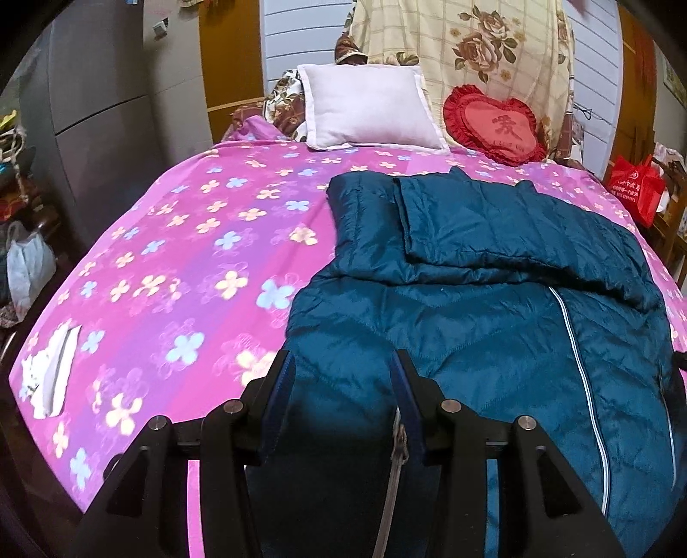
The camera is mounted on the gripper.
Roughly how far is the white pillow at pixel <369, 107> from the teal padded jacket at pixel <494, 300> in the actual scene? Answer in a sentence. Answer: The distance from the white pillow at pixel <369, 107> to the teal padded jacket at pixel <494, 300> is 65.3cm.
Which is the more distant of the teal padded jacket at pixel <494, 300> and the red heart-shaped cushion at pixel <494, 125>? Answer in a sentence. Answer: Seen from the camera, of the teal padded jacket at pixel <494, 300> and the red heart-shaped cushion at pixel <494, 125> the further one is the red heart-shaped cushion.
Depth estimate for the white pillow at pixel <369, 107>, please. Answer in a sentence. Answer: From the lens, the white pillow at pixel <369, 107> is about 61.3cm away.
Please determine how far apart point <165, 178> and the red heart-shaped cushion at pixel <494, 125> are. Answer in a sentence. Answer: In the real scene, point <165, 178> and the red heart-shaped cushion at pixel <494, 125> are separated by 106.3cm, point to point.
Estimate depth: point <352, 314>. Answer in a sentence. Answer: From where the picture was taken, point <352, 314> is about 20.4cm away.
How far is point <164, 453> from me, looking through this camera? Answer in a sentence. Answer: The z-distance from the camera to point <164, 453> is 5.0cm.
